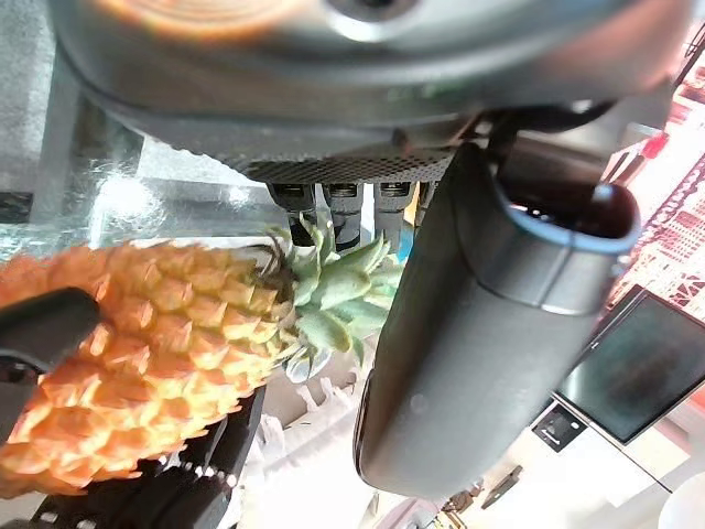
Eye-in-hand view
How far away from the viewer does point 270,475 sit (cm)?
53.6 centimetres or so.
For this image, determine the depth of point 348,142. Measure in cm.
6.3 centimetres.
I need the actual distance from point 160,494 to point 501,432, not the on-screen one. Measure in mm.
Around 158 millimetres.
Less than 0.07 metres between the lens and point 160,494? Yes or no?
no
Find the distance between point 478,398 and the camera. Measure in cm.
The depth is 6.6 centimetres.
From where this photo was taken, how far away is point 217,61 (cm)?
About 4.7 centimetres.
